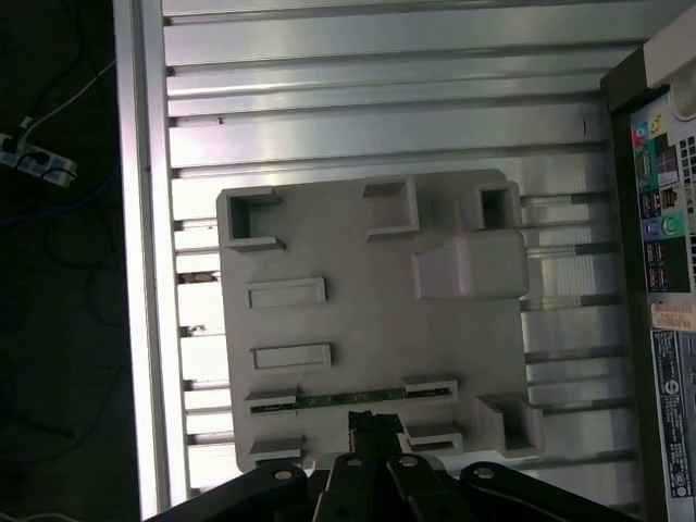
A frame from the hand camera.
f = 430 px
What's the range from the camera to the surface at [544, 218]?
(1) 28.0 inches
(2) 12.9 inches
2

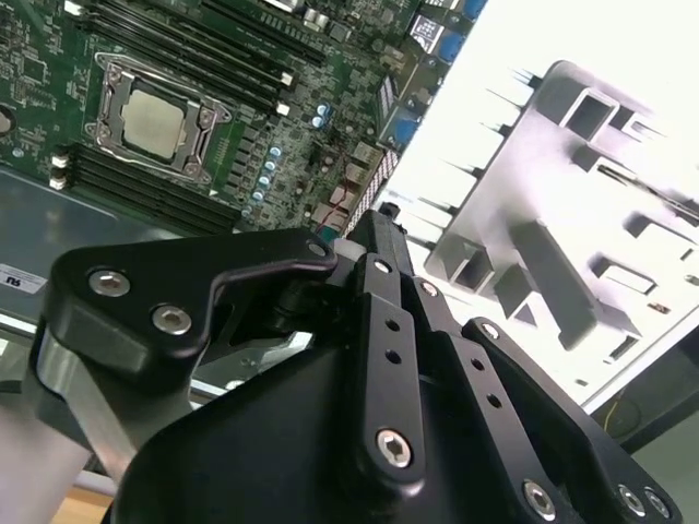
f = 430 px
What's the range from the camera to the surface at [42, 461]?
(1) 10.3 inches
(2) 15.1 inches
2

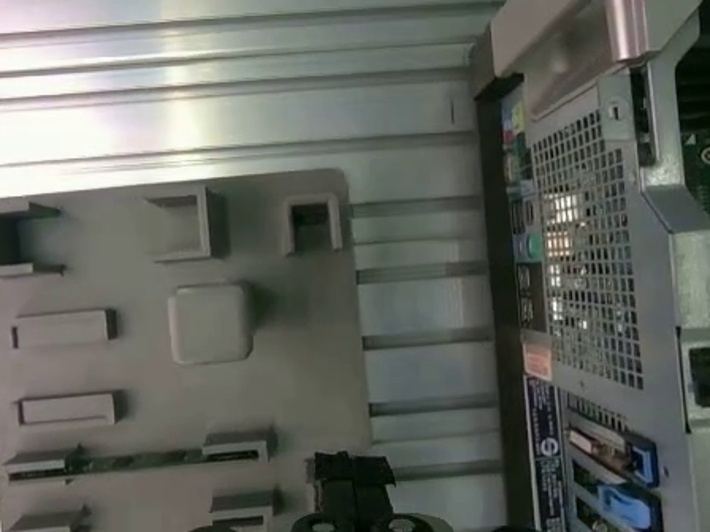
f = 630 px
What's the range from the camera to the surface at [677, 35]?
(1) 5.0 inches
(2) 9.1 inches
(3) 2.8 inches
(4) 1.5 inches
2

